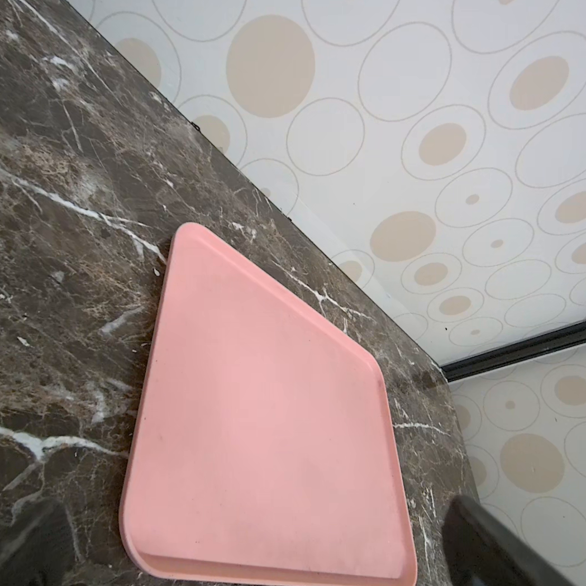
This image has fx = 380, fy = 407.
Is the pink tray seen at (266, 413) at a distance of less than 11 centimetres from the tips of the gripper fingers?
No
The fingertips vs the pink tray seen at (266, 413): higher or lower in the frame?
Lower
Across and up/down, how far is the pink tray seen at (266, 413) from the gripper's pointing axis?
1.6 centimetres to the right, then 15.2 centimetres down
